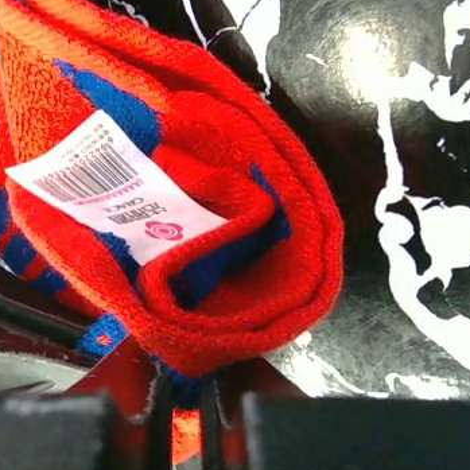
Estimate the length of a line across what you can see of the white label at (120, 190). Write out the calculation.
Physical span ≈ 2.0 cm
Endpoints: (88, 226), (149, 159)
Apparent span = sqrt((149 - 88)^2 + (226 - 159)^2) = 91 px
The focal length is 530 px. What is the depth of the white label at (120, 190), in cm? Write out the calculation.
Distance = focal length * physical span / apparent span = 530 * 2.0 / 91 = 11.6 cm
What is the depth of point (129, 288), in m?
0.104
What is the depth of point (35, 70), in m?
0.118
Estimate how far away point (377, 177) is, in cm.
10.8
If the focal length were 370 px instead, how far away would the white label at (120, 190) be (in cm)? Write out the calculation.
Distance = focal length * physical span / apparent span = 370 * 2.0 / 91 = 8.1 cm
